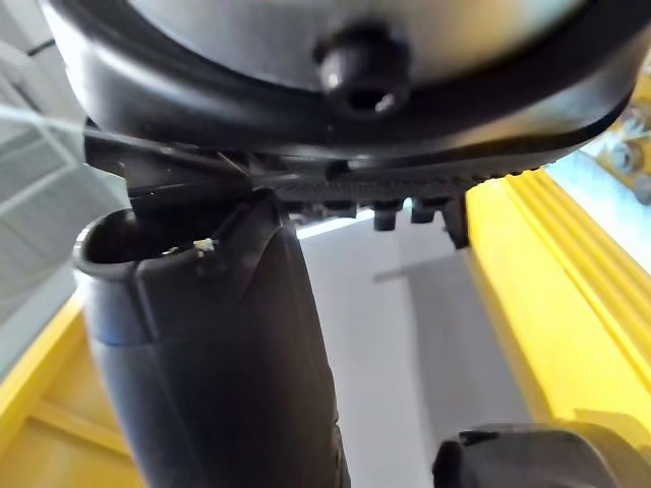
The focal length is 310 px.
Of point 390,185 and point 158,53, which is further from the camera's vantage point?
point 390,185

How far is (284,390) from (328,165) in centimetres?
4.9

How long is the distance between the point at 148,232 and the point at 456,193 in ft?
0.244

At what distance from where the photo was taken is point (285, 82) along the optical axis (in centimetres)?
5.1

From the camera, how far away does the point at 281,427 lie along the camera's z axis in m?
0.066

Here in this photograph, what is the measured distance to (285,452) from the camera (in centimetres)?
6.8

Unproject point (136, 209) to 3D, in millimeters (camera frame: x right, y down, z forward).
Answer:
(-40, -8, 62)

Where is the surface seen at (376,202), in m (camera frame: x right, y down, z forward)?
(0.013, -0.013, 0.089)

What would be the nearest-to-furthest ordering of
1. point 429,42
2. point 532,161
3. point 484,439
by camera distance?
point 429,42, point 532,161, point 484,439

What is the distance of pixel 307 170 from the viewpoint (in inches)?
2.70

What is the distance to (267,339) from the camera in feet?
0.199

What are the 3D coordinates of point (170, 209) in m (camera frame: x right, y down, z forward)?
(-0.033, -0.008, 0.063)

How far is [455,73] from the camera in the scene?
0.052m

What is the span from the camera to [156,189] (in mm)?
61

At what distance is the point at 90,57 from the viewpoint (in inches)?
1.92

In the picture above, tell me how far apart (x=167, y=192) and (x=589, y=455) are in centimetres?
23.2

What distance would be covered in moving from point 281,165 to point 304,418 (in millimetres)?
58

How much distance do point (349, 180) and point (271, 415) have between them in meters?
0.054

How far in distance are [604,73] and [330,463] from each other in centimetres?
10.5

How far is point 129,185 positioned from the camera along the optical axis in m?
0.061

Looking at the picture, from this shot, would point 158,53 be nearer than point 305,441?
Yes

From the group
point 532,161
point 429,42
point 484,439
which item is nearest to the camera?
point 429,42
